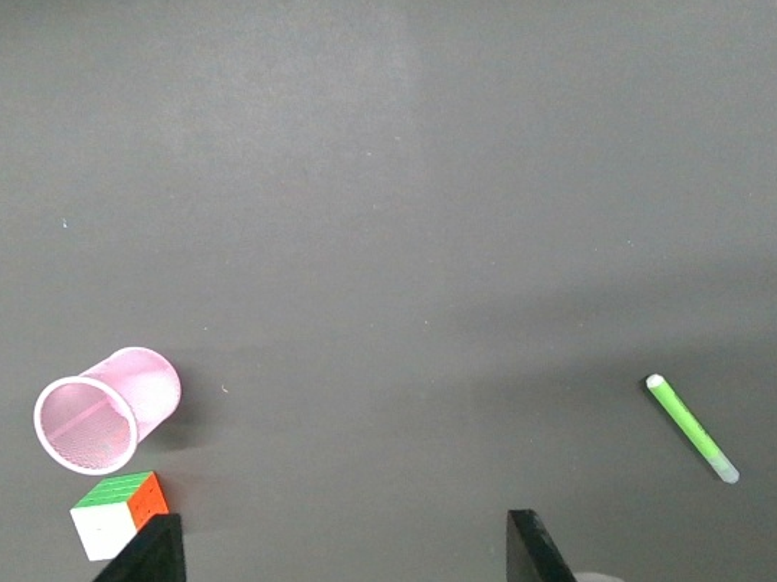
Input: Determine the physical width of the pink cup. No need to be exact. Spell it out.
Output: Three inches.
Input: What's the distance from my viewpoint to the pink cup? No need to be exact. Spell it out.
Output: Twenty-one inches.
Input: Say the depth of the marker located at (658,385). No need to be exact. Spell it out.
Output: Twenty inches.
